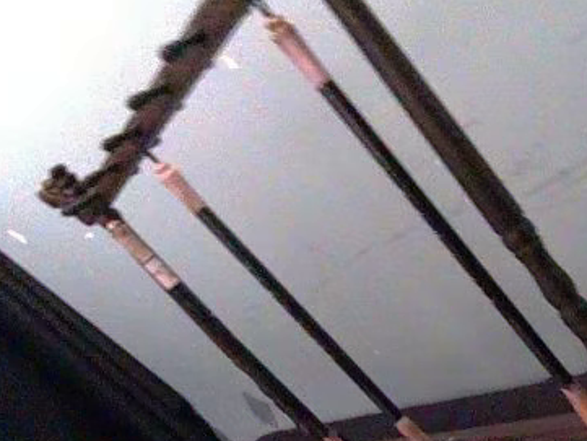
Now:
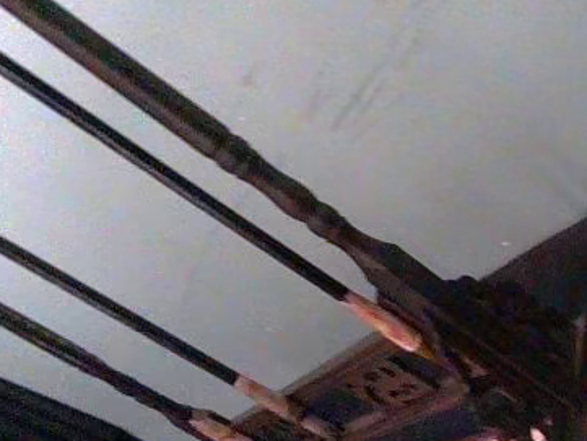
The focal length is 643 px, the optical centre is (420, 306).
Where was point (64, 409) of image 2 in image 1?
[142, 369]
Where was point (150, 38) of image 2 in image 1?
hidden
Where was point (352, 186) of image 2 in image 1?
hidden
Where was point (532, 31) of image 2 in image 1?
out of view
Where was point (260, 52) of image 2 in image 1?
[486, 113]
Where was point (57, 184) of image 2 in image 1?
[232, 175]
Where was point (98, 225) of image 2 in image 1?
[254, 219]
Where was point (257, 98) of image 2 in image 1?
hidden
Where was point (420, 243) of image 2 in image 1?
hidden
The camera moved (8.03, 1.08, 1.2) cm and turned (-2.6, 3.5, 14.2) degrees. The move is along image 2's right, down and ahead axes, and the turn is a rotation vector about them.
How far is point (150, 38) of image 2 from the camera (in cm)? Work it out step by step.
In image 1: hidden, so can't triangulate
Depth ≈ 39.9 cm
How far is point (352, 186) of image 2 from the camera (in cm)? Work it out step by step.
In image 1: hidden, so can't triangulate
Depth ≈ 46.2 cm
